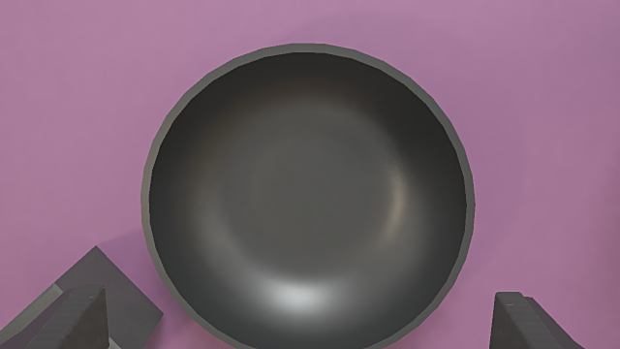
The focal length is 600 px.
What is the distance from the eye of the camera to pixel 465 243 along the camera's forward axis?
0.21 m

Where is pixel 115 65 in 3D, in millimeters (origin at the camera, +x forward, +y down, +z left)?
(235, -43, 76)

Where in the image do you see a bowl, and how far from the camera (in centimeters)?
[307, 201], 24.0 centimeters

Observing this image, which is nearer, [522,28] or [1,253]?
[522,28]

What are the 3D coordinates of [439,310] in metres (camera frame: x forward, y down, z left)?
(0.253, 0.058, -0.055)

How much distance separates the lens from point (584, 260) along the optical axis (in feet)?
0.81

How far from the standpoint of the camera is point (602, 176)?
23.8 centimetres

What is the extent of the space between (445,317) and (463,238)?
0.185 ft

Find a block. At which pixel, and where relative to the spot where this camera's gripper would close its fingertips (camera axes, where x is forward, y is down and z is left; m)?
(121, 301), offset (0.089, 0.014, 0.073)

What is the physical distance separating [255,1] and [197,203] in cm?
8.1

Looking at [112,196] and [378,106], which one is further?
[112,196]

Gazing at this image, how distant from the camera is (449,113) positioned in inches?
9.23

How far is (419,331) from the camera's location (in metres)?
0.26

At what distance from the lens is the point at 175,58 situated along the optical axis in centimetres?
23.4

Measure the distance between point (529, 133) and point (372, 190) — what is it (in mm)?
65

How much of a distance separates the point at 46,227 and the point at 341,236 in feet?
0.41

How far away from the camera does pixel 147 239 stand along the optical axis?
0.22 meters

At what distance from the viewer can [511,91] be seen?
0.23 meters

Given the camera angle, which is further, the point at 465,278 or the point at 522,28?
the point at 465,278
